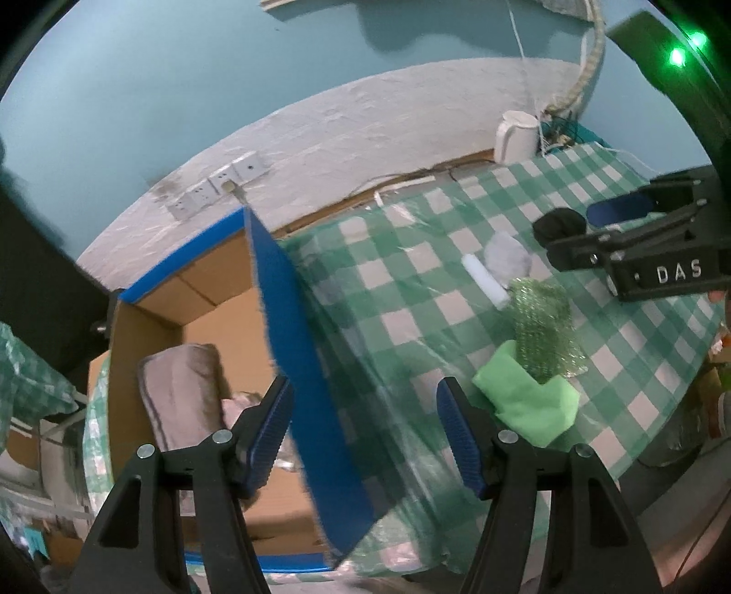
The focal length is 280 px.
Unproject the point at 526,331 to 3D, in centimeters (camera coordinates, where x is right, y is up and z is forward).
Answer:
(15.5, -2.2, 23.6)

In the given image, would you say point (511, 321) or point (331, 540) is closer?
point (331, 540)

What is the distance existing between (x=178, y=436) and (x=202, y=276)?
18.8cm

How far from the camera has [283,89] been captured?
536 millimetres

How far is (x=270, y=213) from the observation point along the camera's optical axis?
852 mm

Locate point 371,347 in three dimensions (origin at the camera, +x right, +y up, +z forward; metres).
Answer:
(0.007, -0.037, 0.256)

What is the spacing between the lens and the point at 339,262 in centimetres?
31.4

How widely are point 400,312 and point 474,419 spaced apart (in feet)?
0.639

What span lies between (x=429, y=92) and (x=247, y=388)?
0.876m

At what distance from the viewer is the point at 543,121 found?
2.480ft

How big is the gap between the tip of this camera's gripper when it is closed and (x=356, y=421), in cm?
12.4

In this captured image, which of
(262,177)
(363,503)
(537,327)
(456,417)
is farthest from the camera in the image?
(262,177)

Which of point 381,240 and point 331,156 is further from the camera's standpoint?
point 331,156

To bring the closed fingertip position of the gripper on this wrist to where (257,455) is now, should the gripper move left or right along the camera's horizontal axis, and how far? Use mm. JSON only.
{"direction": "left", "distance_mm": 31}

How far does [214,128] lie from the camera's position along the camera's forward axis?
1.815 feet

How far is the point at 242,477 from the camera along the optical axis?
61mm

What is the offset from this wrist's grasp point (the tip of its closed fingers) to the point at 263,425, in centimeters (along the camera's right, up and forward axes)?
(-3.2, -0.3, -5.0)

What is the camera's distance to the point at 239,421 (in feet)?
0.266

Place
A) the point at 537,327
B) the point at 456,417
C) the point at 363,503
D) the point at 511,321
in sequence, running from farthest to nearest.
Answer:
the point at 511,321
the point at 537,327
the point at 363,503
the point at 456,417

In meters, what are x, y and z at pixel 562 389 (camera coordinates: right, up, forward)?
(0.172, -0.071, 0.192)

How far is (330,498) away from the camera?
0.138 m

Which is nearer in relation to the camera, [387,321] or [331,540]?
[331,540]

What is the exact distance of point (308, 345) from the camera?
10.06 inches

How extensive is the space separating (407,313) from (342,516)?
0.192 meters

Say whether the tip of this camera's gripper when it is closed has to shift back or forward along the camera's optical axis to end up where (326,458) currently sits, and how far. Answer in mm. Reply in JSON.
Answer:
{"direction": "forward", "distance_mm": 36}

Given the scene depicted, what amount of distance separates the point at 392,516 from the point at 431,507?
3.5cm

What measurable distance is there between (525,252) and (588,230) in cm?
15.7
